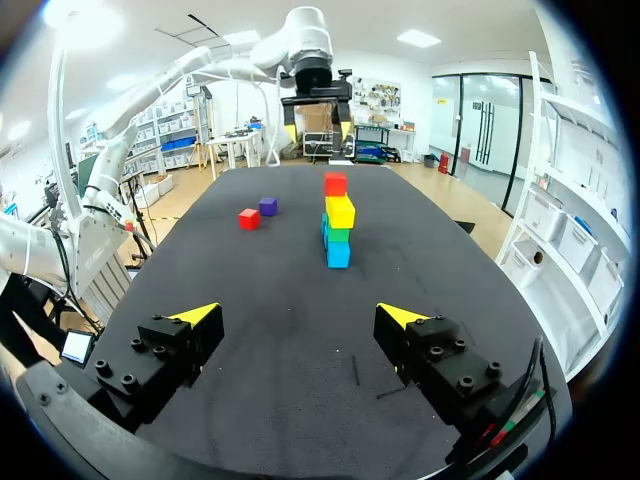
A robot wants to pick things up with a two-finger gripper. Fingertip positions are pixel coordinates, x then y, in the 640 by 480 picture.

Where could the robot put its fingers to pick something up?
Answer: [[235, 221], [263, 225]]

